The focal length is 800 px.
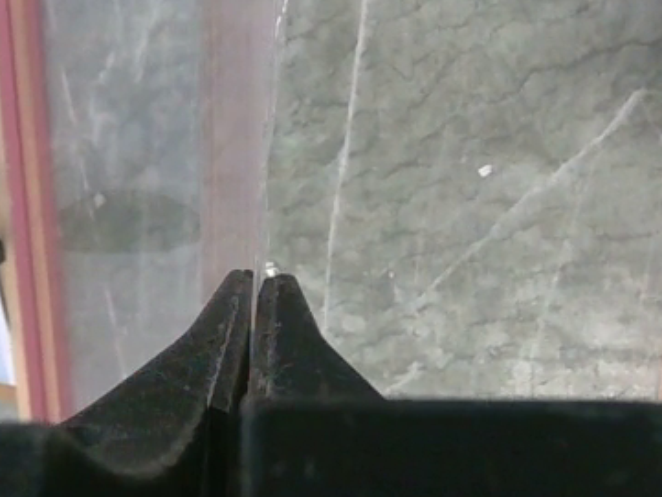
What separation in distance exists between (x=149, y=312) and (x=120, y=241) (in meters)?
0.04

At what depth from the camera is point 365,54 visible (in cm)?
23.1

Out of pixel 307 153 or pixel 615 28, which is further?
pixel 307 153

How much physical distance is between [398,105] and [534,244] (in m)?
0.06

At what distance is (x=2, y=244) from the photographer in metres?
0.39

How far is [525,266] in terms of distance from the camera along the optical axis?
213 millimetres

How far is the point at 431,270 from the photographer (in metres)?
0.23

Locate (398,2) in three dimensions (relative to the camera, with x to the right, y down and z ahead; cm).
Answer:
(1.9, -6.9, 21.9)

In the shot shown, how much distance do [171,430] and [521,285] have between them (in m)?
0.15

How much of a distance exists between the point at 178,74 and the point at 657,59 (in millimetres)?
176

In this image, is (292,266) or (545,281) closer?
(545,281)

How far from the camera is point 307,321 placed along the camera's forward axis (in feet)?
0.38

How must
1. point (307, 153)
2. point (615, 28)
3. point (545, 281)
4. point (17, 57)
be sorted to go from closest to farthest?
1. point (615, 28)
2. point (545, 281)
3. point (307, 153)
4. point (17, 57)

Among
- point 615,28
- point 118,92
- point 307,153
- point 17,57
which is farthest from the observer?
point 17,57

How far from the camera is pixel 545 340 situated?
8.43 inches

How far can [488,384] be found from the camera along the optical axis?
0.755ft

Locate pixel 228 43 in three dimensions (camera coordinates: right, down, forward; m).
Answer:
(-0.036, -0.071, 0.271)

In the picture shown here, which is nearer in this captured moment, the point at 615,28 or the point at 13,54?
the point at 615,28

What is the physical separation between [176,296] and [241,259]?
4.9 centimetres

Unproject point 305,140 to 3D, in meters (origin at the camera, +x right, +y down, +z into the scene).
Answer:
(-0.008, -0.035, 0.257)

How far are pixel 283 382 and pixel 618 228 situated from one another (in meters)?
0.13

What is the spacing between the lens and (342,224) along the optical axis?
0.25 metres

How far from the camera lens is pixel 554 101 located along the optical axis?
195 mm
